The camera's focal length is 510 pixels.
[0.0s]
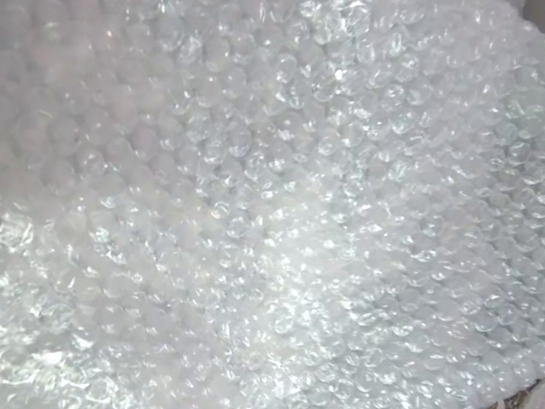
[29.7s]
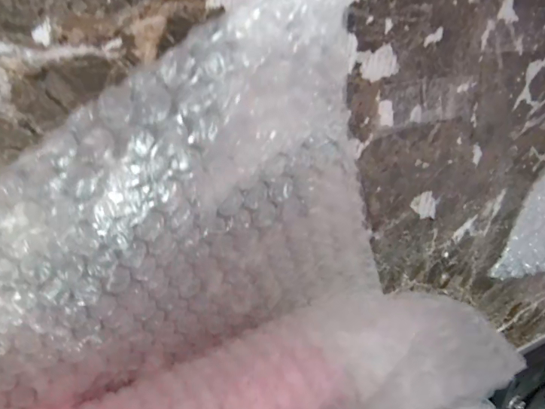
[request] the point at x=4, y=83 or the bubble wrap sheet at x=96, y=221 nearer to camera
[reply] the point at x=4, y=83
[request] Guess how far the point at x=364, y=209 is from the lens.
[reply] 26.5 cm
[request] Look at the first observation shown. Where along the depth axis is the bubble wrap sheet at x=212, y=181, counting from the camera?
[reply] 18.8 cm
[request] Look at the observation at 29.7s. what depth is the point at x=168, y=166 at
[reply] 18.3 cm
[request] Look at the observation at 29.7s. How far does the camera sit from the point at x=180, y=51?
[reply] 17.3 cm
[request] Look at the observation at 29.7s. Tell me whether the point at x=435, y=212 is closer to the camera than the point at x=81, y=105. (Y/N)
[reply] N
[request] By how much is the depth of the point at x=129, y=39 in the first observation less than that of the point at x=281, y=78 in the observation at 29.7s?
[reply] 4.6 cm
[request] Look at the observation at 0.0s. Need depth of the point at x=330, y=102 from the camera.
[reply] 22.0 cm
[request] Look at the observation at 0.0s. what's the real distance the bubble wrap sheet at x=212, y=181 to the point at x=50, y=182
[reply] 6.1 cm
